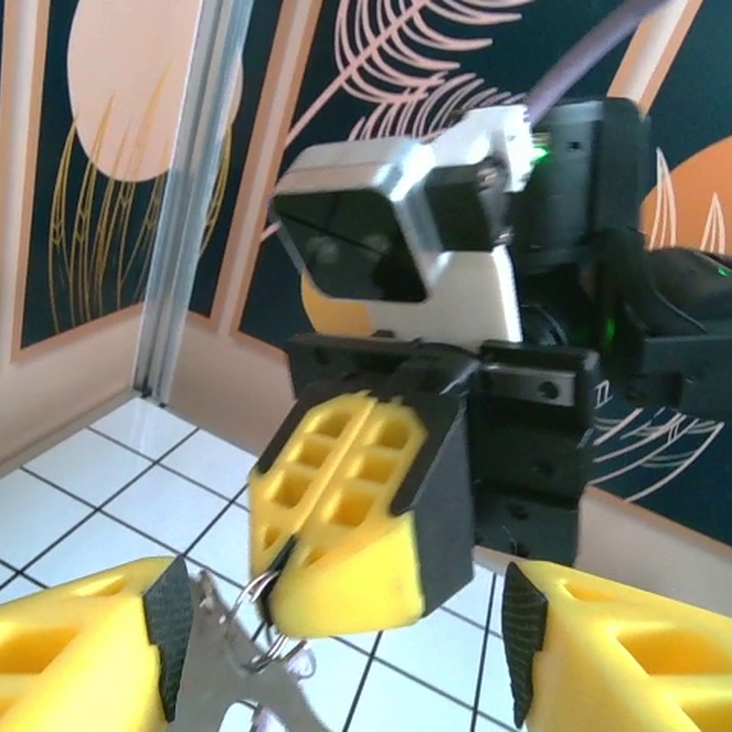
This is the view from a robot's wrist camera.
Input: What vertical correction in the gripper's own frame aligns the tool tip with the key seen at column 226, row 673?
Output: 5.7 cm down.
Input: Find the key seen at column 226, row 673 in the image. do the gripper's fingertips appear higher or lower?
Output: Higher.
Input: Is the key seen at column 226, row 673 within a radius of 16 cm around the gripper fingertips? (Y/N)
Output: Y.
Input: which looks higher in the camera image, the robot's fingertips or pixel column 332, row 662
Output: The robot's fingertips.
